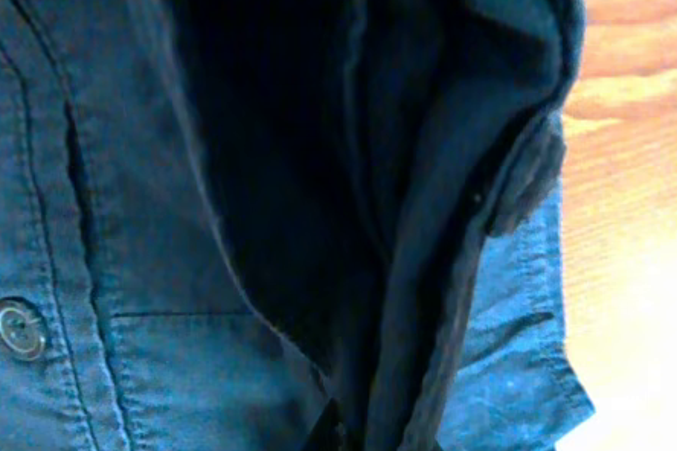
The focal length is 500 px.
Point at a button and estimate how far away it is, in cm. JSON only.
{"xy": [17, 320], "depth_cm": 19.4}
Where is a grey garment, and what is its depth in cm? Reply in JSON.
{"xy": [145, 425], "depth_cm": 21.3}
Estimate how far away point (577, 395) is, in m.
0.294
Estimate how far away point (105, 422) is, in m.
0.208
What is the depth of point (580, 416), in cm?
29.7
